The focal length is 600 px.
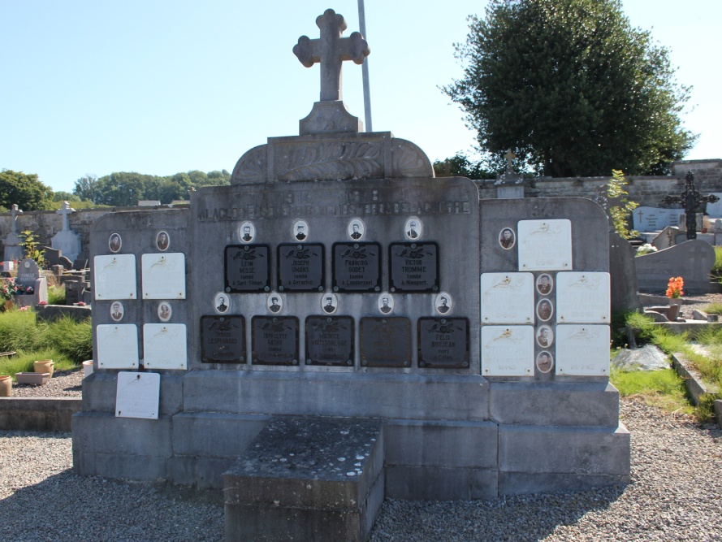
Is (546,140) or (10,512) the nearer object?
(10,512)

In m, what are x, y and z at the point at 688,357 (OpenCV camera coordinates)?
(3.71, 0.98, 6.85)

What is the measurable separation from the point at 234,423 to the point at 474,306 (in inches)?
80.0

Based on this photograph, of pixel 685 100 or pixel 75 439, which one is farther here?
pixel 685 100

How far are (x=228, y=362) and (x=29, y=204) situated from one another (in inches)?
2239

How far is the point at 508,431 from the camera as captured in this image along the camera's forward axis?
14.0ft

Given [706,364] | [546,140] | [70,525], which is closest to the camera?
[70,525]

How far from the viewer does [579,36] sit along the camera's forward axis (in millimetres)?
24712

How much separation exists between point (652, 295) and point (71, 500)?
1242 centimetres

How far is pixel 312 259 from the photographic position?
4546 millimetres

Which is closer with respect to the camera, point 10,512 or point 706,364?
point 10,512

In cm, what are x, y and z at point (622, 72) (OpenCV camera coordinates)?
(1067, -809, 2462)

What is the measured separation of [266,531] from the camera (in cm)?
346

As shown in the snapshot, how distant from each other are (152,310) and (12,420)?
243cm

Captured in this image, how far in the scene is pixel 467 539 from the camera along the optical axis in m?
3.59

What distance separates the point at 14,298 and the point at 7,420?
1111 centimetres

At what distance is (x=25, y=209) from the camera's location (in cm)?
5349

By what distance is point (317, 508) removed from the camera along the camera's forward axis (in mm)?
3413

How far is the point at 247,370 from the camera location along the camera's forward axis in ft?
15.5

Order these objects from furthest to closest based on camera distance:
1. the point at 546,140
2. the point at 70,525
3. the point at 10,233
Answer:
the point at 10,233
the point at 546,140
the point at 70,525

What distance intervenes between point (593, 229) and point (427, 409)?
1752mm

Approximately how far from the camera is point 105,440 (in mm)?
4852

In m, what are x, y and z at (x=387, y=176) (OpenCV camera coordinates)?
(0.20, -0.70, 4.48)
